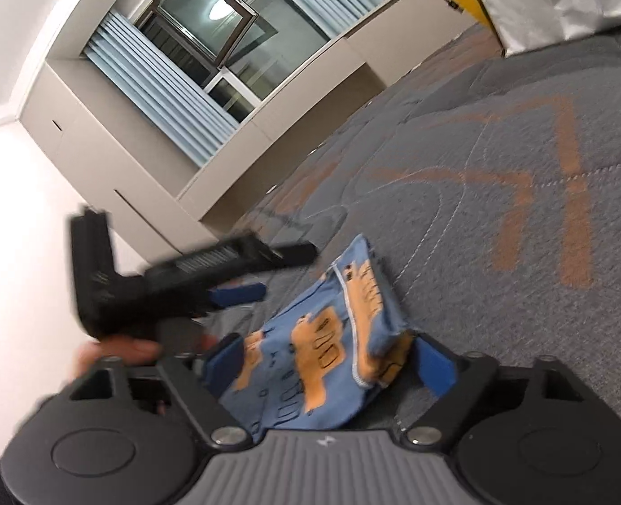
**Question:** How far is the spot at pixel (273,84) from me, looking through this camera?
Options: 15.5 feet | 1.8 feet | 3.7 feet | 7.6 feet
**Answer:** 7.6 feet

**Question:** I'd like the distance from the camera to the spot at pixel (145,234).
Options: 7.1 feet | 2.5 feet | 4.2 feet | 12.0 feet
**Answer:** 7.1 feet

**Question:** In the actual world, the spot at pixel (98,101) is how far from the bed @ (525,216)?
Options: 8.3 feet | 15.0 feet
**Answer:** 8.3 feet

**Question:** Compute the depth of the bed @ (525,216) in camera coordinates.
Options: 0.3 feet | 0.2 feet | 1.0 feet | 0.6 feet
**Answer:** 0.6 feet

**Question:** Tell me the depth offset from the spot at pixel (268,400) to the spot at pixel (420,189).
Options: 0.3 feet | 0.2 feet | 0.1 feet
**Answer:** 0.3 feet

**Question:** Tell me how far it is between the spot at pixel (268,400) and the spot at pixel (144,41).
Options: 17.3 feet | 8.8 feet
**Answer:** 8.8 feet

